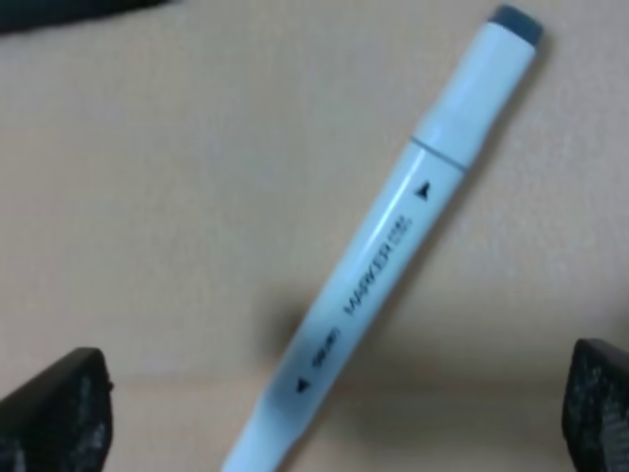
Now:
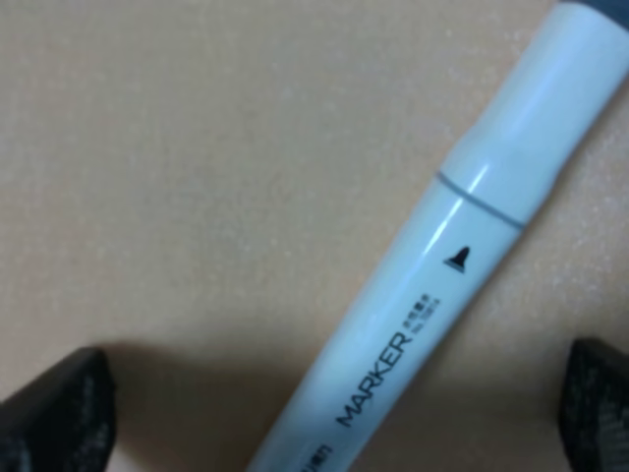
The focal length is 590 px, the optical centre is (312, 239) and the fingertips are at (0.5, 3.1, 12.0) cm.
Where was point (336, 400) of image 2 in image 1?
[343, 295]
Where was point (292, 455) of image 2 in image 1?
[313, 339]
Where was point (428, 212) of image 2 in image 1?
[403, 161]
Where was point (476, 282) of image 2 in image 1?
[436, 208]
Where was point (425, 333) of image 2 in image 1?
[402, 245]
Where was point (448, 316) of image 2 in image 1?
[418, 232]
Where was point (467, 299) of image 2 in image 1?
[431, 221]
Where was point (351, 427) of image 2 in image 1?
[354, 315]
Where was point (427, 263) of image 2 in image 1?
[402, 195]
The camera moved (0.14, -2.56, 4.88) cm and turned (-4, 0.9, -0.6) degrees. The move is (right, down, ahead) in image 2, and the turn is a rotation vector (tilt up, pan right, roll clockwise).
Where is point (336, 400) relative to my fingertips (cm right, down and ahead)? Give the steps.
Same point in image 1: (343, 295)
Lens distortion: small
Without the rotation = (343, 295) rotated by (4, -0.9, 0.6) degrees = (333, 254)
Shift in y = 254 − 400 = -146 px
Pixels from centre = 254 − 239 = 15 px
Depth = (focal length × move down − pixels from centre × move ahead) / shift = (590 × (-2.56) − 15 × 4.88) / (-146) = (-1510.4 − 73.2) / (-146) = -1583.6 / (-146) = 10.8 cm
Right of the camera = (x − centre x) × depth / focal length = (336 − 312) × 10.8 / 590 = 0.4 cm
Down from the camera = (y − centre y) × depth / focal length = (400 − 239) × 10.8 / 590 = 2.9 cm
Offset = (right, down, depth) − fingertips = (0.4, 2.9, 10.8) − (0.5, 3.1, 12.0) = (-0.1, -0.2, -1.2) cm
Between the fingers? yes
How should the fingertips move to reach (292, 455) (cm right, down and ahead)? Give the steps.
Same point in image 1: (313, 339)
Lens distortion: small
Without the rotation = (313, 339) rotated by (4, -0.9, 0.6) degrees = (303, 297)
Shift in y = 297 − 455 = -158 px
Pixels from centre = 297 − 239 = 58 px
Depth = (focal length × move down − pixels from centre × move ahead) / shift = (590 × (-2.56) − 58 × 4.88) / (-158) = (-1510.4 − 283.04) / (-158) = -1793.44 / (-158) = 11.4 cm
Right of the camera = (x − centre x) × depth / focal length = (292 − 312) × 11.4 / 590 = -0.4 cm
Down from the camera = (y − centre y) × depth / focal length = (455 − 239) × 11.4 / 590 = 4.2 cm
Offset = (right, down, depth) − fingertips = (-0.4, 4.2, 11.4) − (0.5, 3.1, 12.0) = (-0.9, 1.1, -0.6) cm
Between the fingers? yes
